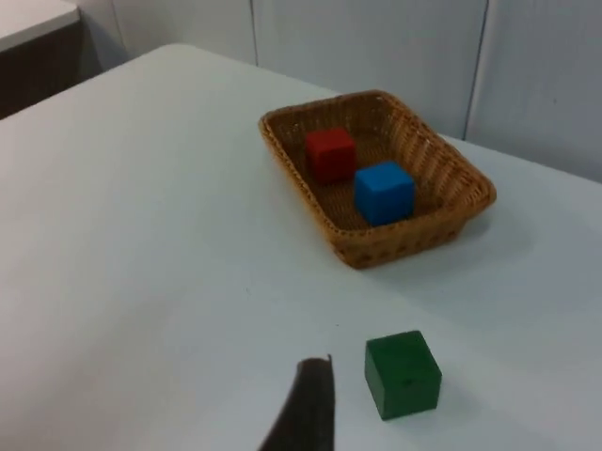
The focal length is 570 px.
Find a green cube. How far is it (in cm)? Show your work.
Position in the image: (402, 370)
Opposite edges: (394, 335), (412, 412)
Apparent span = sqrt((412 - 394)^2 + (412 - 335)^2) = 79 px
Actual span: about 6.5 cm
Depth = focal length * actual span / apparent span = 570 * 6.5 / 79 = 46.9 cm
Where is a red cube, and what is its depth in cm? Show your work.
Position in the image: (331, 147)
Opposite edges: (327, 130), (335, 181)
Apparent span = sqrt((335 - 327)^2 + (181 - 130)^2) = 52 px
Actual span: about 6.5 cm
Depth = focal length * actual span / apparent span = 570 * 6.5 / 52 = 71.2 cm
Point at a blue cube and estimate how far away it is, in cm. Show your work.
Position in the image: (386, 190)
Opposite edges: (355, 202), (414, 185)
Apparent span = sqrt((414 - 355)^2 + (202 - 185)^2) = 61 px
Actual span: about 7.2 cm
Depth = focal length * actual span / apparent span = 570 * 7.2 / 61 = 67.3 cm
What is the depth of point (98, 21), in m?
1.26
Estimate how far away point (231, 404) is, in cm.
50.3
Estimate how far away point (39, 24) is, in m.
1.24
